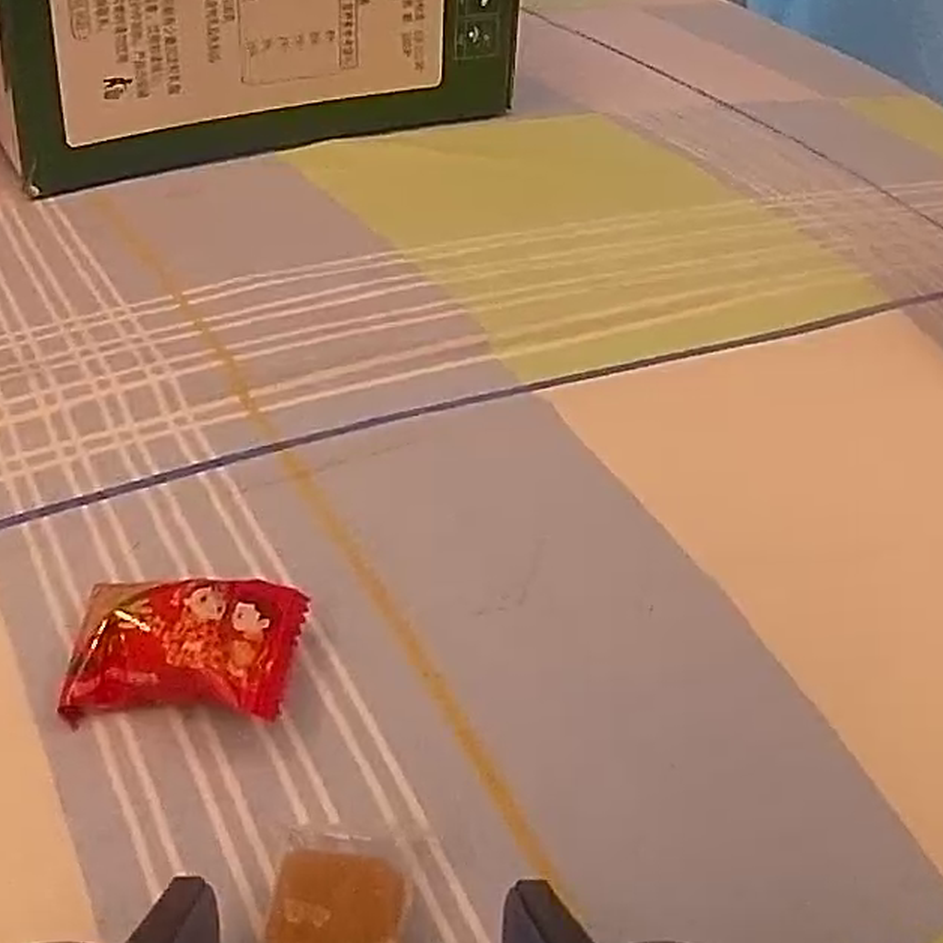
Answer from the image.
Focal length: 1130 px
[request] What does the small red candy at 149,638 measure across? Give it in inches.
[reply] 0.9 in
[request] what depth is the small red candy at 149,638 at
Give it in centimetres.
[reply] 20.5 cm
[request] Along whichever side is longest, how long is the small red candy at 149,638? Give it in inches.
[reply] 1.6 in
